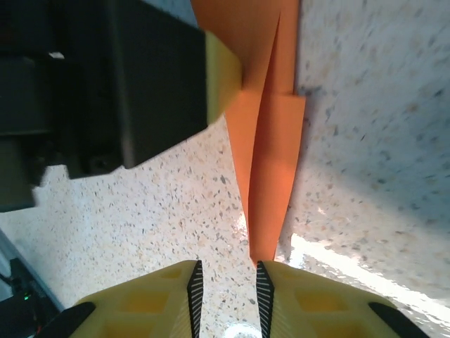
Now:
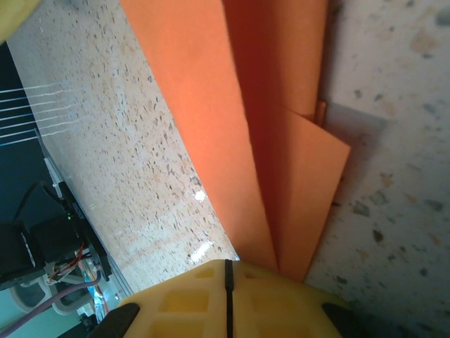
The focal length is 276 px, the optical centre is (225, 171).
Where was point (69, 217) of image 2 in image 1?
[25, 298]
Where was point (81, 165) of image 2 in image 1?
[74, 238]
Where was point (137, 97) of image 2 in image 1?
[196, 188]
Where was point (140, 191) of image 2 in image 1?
[174, 255]
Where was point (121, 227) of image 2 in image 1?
hidden
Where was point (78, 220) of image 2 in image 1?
[38, 299]
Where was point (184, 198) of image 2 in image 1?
[230, 256]
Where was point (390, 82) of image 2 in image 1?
[364, 197]
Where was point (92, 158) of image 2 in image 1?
[103, 231]
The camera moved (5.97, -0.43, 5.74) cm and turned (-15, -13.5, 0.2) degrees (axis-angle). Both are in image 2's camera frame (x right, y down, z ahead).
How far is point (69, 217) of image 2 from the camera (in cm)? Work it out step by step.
Match in image 1: (25, 298)
Lens distortion: small
Corrected for the turn = (25, 298) rotated by (15, 13.5, -0.2) degrees = (122, 209)
Parallax in x = 122 - 69 = 53 px
Pixels from centre = 122 - 225 = -103 px
Depth = (focal length · move right - pixels from centre · move ahead) / parallax = (276 · 5.97 - (-103) · 5.74) / 53 = (1647.72 - (-591.22)) / 53 = 2238.94 / 53 = 42.2 cm
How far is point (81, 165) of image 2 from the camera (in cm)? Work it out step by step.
Match in image 1: (74, 238)
Lens distortion: small
Corrected for the turn = (74, 238) rotated by (15, 13.5, -0.2) degrees = (153, 162)
Parallax in x = 153 - 81 = 72 px
Pixels from centre = 153 - 225 = -72 px
Depth = (focal length · move right - pixels from centre · move ahead) / parallax = (276 · 5.97 - (-72) · 5.74) / 72 = (1647.72 - (-413.28)) / 72 = 2061 / 72 = 28.6 cm
